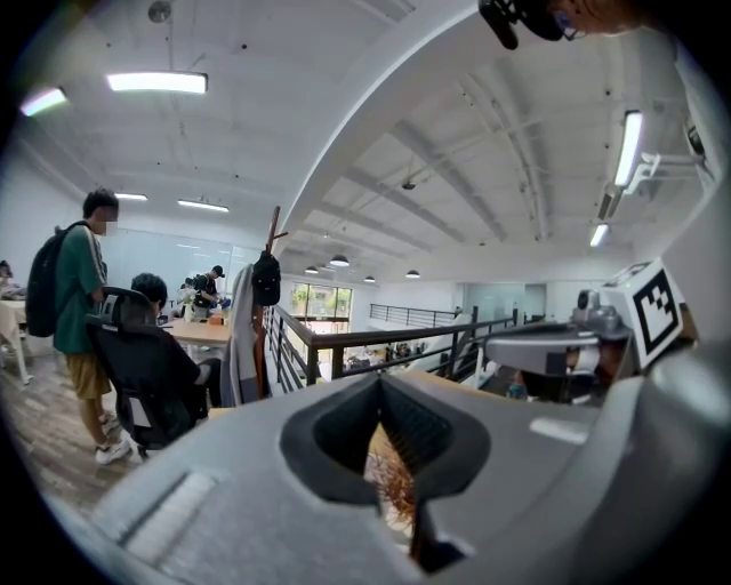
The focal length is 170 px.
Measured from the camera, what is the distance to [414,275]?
6165 millimetres

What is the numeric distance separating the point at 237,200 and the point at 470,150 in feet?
17.29

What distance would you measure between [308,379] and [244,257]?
473.4 cm

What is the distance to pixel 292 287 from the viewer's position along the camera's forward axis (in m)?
5.98

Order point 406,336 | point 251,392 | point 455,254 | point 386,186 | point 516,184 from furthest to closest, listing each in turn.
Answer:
1. point 455,254
2. point 386,186
3. point 516,184
4. point 406,336
5. point 251,392

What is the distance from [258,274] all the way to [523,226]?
6010 mm

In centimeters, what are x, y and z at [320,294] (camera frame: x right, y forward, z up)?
(-186.0, 617.5, -13.9)

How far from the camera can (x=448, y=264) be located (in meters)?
5.96

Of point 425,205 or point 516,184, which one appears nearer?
point 516,184

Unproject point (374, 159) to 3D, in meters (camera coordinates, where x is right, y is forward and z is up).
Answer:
(0.053, 2.657, 2.354)

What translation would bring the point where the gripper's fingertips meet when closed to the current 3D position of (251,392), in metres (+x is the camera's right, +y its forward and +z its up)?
(-0.655, 0.636, -0.502)

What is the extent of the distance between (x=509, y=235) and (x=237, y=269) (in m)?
8.21

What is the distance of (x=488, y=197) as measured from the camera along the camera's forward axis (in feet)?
10.06

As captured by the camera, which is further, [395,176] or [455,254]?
[455,254]

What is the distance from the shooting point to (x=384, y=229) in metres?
5.15

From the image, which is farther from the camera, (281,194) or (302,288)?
(302,288)

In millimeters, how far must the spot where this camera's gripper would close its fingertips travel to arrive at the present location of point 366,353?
6291

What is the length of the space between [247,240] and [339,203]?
2.72m

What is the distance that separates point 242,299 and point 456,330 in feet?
6.21

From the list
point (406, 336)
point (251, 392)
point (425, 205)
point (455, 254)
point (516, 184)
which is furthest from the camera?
point (455, 254)

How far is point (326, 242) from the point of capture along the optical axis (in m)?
6.08

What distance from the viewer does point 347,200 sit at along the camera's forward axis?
4.00m

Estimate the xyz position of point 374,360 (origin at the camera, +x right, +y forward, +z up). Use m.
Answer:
(0.107, 5.931, -2.522)

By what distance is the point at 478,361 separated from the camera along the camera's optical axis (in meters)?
1.89

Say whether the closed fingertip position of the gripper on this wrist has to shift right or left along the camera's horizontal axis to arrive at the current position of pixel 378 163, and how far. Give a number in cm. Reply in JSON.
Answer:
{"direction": "right", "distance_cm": 13.1}

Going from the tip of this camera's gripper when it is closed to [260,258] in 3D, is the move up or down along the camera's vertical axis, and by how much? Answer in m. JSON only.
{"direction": "up", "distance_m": 0.216}

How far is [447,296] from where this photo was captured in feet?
19.61
